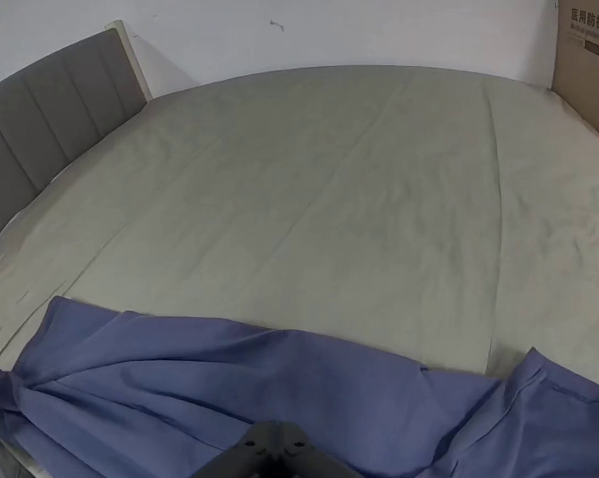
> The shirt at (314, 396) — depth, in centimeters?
19.4
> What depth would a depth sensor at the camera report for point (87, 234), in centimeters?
42.4
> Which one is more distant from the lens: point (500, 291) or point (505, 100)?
point (505, 100)
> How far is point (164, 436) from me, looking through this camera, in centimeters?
17.6
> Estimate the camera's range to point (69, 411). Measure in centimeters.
19.0
